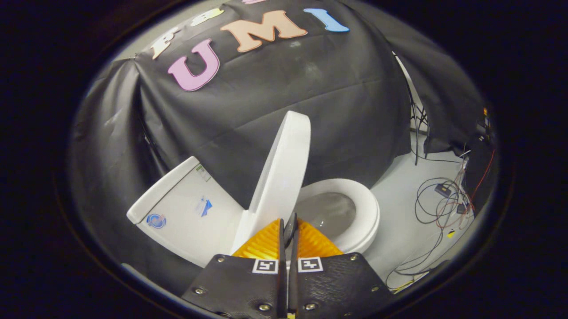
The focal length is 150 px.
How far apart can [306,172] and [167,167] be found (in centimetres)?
72.8

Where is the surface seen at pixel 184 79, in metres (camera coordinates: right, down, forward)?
(-0.545, -0.519, 0.479)

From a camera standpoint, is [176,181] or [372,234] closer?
[372,234]

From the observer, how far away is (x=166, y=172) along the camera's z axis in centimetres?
51.5

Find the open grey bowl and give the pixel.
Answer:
(328,212)

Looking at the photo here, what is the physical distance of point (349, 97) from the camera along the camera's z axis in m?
0.56

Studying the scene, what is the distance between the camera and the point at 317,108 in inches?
23.48

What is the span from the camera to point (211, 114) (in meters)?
0.60

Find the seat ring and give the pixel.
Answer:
(366, 208)

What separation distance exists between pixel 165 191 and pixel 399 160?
1.30m

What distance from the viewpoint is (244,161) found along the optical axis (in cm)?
72.0

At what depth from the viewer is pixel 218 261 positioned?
0.06 m

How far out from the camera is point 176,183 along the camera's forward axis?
31.2 cm

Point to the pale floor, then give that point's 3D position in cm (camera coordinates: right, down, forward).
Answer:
[399, 221], at (54.2, 31.2, 49.8)

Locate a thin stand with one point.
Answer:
(415,119)

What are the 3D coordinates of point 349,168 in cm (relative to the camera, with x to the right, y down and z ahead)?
(33.3, 2.1, 74.5)

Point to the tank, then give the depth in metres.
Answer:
(186, 208), 0.304 metres

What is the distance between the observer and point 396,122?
63.1 cm

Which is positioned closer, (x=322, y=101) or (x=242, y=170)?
(x=322, y=101)

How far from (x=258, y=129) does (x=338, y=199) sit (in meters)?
0.48

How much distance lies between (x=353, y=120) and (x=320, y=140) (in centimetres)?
20.2
